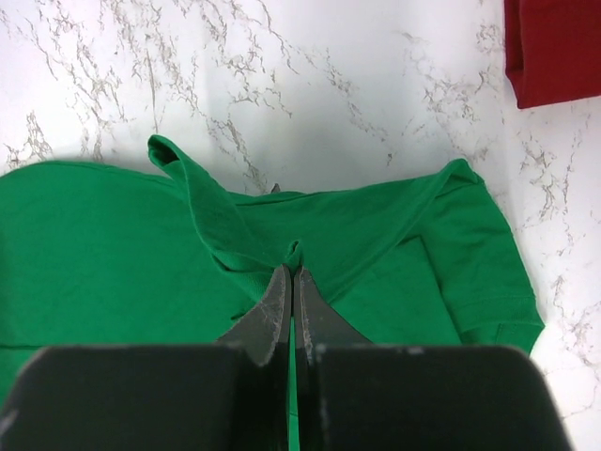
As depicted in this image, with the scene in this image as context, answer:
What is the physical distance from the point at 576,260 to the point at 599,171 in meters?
0.061

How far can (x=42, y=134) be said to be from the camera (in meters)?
0.374

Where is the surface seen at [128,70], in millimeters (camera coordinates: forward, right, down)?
(334, -157, -143)

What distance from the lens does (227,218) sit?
222mm

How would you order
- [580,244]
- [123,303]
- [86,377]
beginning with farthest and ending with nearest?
[123,303], [580,244], [86,377]

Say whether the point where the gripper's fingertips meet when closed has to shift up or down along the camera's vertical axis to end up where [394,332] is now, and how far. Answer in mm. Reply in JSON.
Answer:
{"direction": "down", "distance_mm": 62}

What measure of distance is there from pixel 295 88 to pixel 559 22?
173 millimetres

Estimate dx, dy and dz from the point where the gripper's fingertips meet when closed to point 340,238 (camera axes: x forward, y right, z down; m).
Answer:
(0.133, 0.034, -0.012)

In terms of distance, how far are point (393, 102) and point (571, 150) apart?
4.78 inches

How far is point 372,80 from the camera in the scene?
0.272 meters

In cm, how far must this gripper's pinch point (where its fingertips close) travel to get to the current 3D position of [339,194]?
14.6

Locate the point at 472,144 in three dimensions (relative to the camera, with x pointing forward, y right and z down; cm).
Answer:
(25.7, 12.3, -5.8)

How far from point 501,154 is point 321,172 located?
0.424 feet

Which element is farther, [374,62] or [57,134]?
[57,134]

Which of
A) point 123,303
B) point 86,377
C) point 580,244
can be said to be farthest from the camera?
point 123,303

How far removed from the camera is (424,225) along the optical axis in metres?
0.265

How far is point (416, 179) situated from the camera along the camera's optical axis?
0.877 feet

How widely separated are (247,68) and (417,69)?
134 millimetres

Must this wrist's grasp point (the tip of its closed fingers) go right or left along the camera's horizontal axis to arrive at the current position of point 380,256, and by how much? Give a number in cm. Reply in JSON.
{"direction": "right", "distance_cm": 6.3}

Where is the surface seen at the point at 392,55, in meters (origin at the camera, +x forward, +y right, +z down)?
(0.265, 0.069, -0.124)

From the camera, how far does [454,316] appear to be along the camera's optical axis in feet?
0.874

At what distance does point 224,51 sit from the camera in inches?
11.95

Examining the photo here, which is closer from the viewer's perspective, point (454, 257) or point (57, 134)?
point (454, 257)

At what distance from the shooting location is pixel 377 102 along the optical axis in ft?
0.895

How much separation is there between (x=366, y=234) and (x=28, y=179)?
358 millimetres

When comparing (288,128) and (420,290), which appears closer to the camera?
(420,290)

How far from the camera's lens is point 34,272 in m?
0.400
